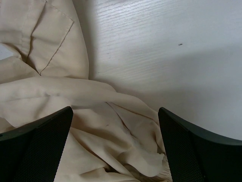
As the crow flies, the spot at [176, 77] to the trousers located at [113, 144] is 11.6 cm.
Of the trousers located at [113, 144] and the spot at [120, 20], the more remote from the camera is the trousers located at [113, 144].
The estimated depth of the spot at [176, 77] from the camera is 17.5 cm.
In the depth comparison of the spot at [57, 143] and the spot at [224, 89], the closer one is the spot at [57, 143].
